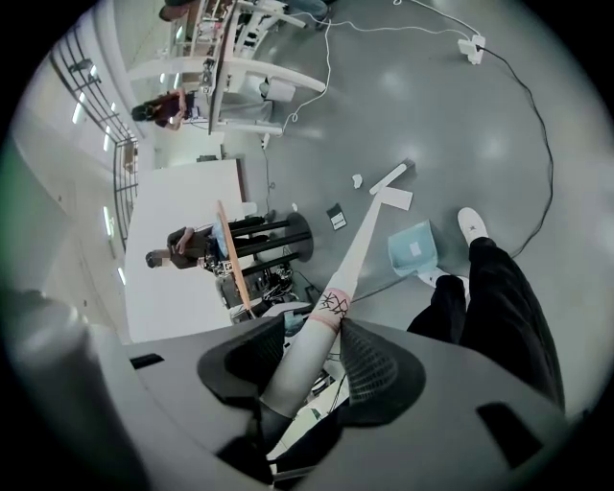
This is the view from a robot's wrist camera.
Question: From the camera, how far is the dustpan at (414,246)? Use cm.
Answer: 65.5 cm or so.

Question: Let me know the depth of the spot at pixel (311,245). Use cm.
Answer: Somewhere near 148.4 cm.

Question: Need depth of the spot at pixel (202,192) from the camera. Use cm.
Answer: The depth is 246.4 cm.

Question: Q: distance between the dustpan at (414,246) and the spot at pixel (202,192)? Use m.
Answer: They're about 3.470 m apart.

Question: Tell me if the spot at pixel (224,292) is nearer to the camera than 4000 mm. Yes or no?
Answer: yes

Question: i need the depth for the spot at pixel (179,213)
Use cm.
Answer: About 224.6 cm.

